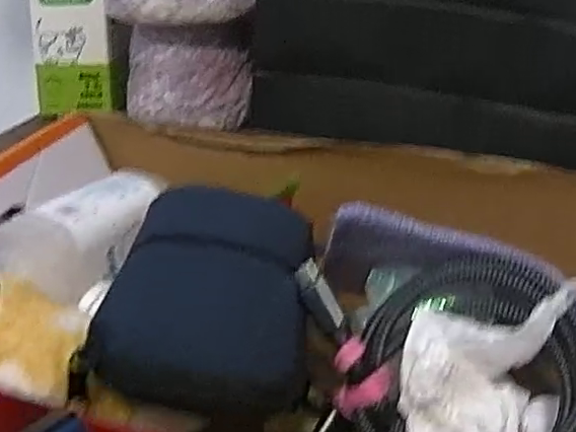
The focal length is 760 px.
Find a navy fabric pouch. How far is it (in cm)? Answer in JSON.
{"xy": [198, 321], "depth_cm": 24.0}
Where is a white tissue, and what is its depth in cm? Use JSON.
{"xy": [463, 408], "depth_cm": 25.5}
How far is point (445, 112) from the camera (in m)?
0.507
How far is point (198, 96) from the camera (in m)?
0.578
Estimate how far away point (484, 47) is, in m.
0.481
